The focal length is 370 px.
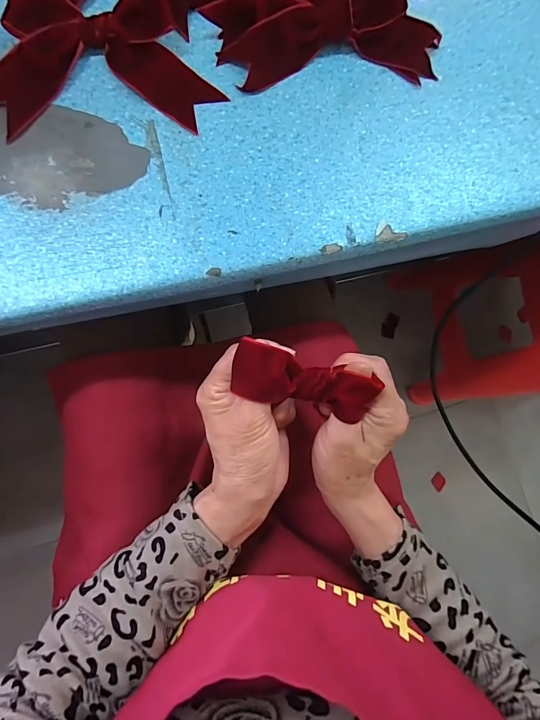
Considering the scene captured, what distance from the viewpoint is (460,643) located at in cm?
29.2

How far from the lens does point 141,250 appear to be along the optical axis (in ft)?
0.797

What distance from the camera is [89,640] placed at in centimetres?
25.9

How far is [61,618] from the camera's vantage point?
26.9 centimetres

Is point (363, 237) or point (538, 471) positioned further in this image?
point (538, 471)

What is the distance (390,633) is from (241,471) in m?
0.139

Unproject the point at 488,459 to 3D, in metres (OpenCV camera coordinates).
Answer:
(0.589, 0.263, 1.057)

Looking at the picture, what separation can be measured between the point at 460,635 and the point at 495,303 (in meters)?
1.013

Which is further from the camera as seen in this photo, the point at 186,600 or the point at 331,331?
the point at 331,331

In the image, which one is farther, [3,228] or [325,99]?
[325,99]

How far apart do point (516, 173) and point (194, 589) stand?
1.262 ft

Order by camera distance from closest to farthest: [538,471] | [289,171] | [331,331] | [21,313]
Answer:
[21,313] < [289,171] < [331,331] < [538,471]

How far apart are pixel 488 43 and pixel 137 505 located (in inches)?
19.29

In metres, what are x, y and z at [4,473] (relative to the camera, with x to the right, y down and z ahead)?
(-0.702, 0.294, 0.995)

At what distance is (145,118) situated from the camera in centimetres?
24.8

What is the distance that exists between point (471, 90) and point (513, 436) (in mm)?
1022

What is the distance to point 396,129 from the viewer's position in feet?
0.893

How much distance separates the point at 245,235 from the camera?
25.3 cm

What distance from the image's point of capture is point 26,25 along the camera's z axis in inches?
8.84

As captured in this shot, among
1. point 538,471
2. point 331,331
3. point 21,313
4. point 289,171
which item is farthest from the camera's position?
point 538,471

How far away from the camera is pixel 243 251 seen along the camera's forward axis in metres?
0.252

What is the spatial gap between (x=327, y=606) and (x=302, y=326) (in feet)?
0.715

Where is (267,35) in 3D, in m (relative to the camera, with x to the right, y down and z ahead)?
(-0.002, -0.230, 0.245)
